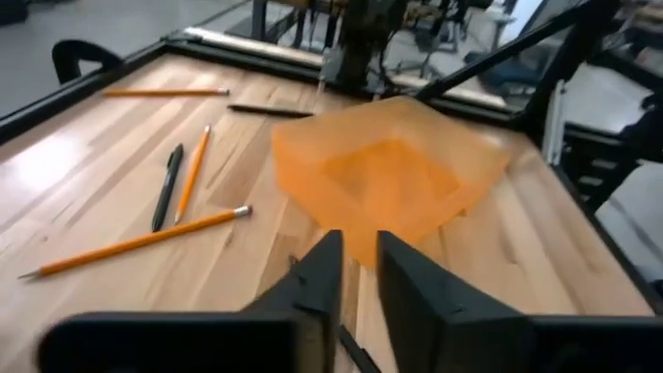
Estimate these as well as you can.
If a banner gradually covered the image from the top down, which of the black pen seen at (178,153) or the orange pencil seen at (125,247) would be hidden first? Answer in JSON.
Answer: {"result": "the black pen"}
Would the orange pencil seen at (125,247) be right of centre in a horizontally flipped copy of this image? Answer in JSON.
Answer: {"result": "yes"}
